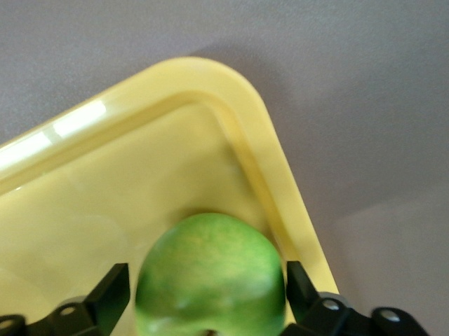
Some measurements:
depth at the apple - 4.8 in.
